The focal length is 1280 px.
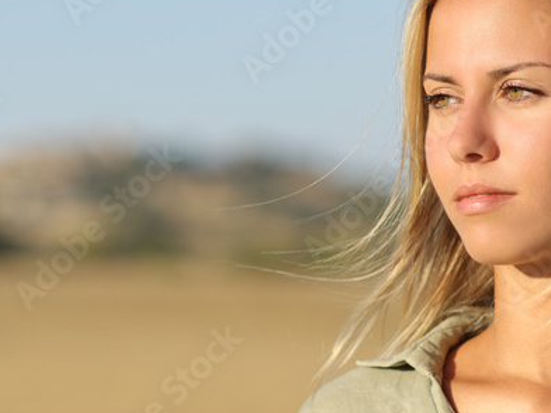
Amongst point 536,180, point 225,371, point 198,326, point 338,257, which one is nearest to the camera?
point 536,180

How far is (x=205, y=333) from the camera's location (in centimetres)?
5373

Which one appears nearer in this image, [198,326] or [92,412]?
[92,412]

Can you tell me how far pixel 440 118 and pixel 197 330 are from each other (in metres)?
52.2

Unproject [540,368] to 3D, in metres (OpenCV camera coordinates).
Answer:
(0.48, 0.30, 2.37)

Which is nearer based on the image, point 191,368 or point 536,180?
point 536,180

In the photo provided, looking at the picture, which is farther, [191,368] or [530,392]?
[191,368]

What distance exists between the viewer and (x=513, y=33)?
2234 mm

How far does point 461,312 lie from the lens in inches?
103

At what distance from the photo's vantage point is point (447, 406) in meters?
2.32

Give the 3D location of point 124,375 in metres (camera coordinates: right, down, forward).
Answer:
(-4.11, 4.61, 34.75)

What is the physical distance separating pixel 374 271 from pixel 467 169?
0.47 meters

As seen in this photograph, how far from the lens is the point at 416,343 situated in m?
2.47

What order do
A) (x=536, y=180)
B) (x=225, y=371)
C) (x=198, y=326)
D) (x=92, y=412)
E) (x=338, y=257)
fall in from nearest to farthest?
(x=536, y=180) < (x=338, y=257) < (x=92, y=412) < (x=225, y=371) < (x=198, y=326)

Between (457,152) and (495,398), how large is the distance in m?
0.47

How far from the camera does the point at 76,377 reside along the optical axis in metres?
34.3

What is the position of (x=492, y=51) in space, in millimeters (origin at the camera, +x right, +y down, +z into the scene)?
(374, -268, 2236)

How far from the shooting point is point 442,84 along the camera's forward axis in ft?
7.57

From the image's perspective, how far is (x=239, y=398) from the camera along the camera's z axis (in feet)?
97.6

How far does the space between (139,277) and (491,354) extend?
6912cm

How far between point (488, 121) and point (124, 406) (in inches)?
1048

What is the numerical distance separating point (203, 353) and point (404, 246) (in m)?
41.9

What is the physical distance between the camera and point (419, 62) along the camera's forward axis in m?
2.46
